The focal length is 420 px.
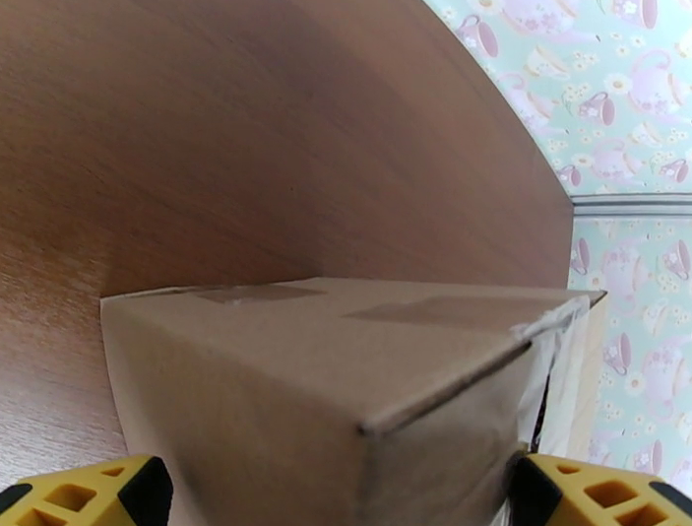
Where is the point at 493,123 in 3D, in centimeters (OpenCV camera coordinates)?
(15.7, -14.9, 40.5)

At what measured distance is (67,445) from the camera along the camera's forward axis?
5.69 inches

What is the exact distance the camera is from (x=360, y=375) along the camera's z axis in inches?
2.53

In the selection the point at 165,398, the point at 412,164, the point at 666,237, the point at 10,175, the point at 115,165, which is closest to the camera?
the point at 165,398

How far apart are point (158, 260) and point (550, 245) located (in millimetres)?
506

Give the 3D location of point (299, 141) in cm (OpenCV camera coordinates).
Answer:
(-2.7, -7.1, 23.6)

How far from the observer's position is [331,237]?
0.254 m

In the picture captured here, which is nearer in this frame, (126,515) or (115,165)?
(126,515)

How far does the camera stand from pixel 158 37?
0.172 meters

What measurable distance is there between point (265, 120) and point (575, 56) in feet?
1.211

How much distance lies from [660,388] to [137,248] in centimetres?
68.6

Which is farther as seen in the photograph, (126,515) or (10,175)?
(10,175)

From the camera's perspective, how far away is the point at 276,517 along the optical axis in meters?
0.065

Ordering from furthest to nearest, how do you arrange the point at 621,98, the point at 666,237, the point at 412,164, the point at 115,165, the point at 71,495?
the point at 666,237 → the point at 621,98 → the point at 412,164 → the point at 115,165 → the point at 71,495

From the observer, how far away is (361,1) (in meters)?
0.269

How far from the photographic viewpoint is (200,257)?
0.196m

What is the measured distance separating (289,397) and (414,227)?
0.259 m

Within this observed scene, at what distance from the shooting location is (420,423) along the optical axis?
2.18 inches

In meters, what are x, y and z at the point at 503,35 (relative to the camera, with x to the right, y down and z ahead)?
(0.174, -0.251, 0.381)

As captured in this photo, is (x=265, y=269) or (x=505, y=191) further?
(x=505, y=191)

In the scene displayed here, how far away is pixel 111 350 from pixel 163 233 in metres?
0.061

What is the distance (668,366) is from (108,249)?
0.704m

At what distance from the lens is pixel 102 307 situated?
157mm
